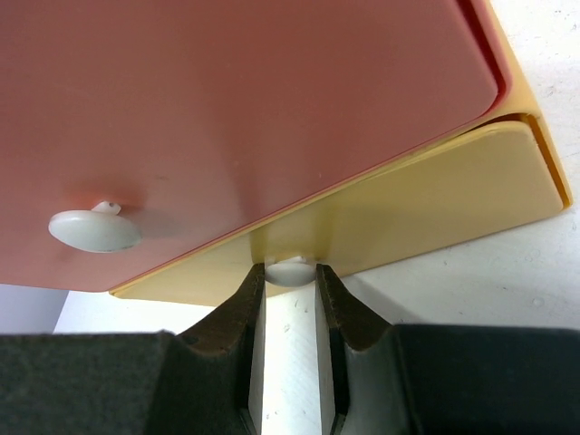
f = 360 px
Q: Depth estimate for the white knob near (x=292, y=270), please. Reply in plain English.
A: The depth is 14.0 cm.
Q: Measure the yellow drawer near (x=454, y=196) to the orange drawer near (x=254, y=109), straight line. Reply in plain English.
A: Straight line: 6.4 cm.
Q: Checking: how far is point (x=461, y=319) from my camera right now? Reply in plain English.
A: That's 13.1 cm.
